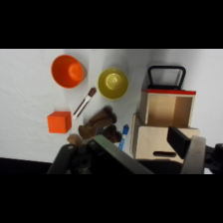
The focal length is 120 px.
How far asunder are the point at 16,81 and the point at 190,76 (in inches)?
21.59

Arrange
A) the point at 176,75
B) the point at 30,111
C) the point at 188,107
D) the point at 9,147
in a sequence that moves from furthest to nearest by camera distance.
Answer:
1. the point at 9,147
2. the point at 30,111
3. the point at 176,75
4. the point at 188,107

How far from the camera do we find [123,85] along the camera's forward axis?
36.9 centimetres

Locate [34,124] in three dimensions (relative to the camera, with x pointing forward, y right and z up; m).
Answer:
(0.435, -0.280, -0.040)

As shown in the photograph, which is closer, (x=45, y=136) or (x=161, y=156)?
(x=161, y=156)

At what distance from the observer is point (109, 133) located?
1.334 ft

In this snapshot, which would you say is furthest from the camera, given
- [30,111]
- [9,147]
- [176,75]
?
[9,147]

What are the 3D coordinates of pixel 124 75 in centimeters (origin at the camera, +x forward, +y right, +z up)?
(34.3, 3.4, 10.8)

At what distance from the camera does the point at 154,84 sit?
0.374 m

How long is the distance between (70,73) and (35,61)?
11.2 centimetres

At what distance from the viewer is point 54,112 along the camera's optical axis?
1.320 ft

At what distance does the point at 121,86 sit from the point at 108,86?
0.041 meters

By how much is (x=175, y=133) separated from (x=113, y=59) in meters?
0.299

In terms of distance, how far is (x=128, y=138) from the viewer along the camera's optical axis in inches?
17.10

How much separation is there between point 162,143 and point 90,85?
0.271 meters

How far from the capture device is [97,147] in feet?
0.332

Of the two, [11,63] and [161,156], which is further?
[11,63]

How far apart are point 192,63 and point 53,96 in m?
0.443

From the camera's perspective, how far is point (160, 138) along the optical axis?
0.304 meters

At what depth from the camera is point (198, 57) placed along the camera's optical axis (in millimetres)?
347

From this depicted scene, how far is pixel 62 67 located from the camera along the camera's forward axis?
34.4cm

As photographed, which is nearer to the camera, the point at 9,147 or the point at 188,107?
the point at 188,107

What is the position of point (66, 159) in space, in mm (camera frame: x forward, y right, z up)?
(87, -33, -34)
